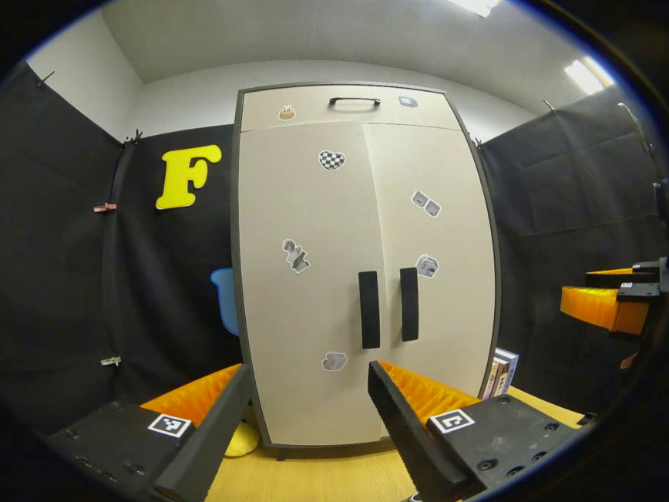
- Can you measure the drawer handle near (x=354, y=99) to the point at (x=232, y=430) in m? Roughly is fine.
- about 0.66 m
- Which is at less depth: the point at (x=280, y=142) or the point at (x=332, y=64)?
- the point at (x=280, y=142)
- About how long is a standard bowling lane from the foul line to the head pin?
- About 18 metres (60 feet)
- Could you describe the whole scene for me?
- A tall, pale cabinet with a dark frame and a few stickers stands in front of the camera, with dark cloth hung on both sides. Two gripper jaws with orange pads reach in from the bottom, and another orange-padded gripper shows at the right. A yellow letter F hangs at the left, and some books stand near the cabinet's lower right.
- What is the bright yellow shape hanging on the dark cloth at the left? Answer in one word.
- Letter
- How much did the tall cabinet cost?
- I can't tell the cabinet's price from a photo.
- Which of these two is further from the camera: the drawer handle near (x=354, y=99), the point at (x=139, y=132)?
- the point at (x=139, y=132)
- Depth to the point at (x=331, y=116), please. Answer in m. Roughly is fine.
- about 0.48 m
